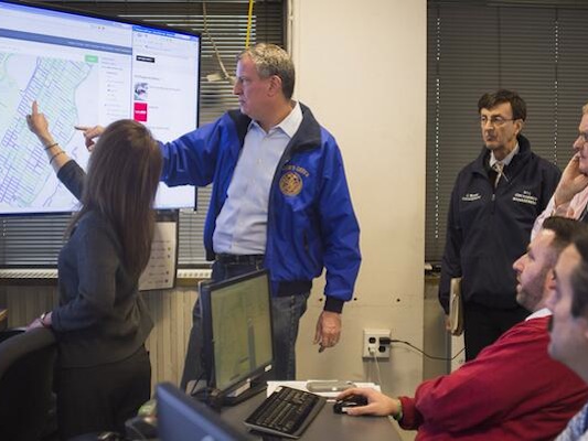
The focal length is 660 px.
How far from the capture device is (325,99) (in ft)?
9.73

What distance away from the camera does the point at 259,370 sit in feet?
5.89

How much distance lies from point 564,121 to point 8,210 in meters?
2.72

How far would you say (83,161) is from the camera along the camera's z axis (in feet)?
8.58

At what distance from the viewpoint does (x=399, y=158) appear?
301cm

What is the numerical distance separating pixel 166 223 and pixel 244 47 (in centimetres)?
101

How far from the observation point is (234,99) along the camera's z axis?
3.24 metres

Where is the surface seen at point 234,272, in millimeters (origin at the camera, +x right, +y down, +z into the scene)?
(-225, 198, 2474)

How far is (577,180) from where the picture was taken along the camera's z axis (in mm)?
2388

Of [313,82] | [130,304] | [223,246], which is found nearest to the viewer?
[130,304]

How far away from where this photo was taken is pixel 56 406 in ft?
6.56

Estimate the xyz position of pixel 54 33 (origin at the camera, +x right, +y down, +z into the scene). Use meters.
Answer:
(-0.90, -0.70, 2.46)

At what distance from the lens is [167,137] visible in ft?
9.17

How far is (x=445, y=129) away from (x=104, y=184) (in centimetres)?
200

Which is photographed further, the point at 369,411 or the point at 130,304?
the point at 130,304

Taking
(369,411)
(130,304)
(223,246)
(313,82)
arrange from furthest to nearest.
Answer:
(313,82)
(223,246)
(130,304)
(369,411)

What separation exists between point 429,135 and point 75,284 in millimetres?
2059

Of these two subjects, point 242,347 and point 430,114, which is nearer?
point 242,347

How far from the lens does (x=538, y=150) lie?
3464 millimetres

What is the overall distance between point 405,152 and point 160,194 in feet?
3.67

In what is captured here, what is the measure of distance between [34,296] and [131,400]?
4.09ft

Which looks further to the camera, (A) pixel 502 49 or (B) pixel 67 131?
(A) pixel 502 49

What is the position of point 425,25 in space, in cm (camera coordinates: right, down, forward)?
(60, -88, 299)
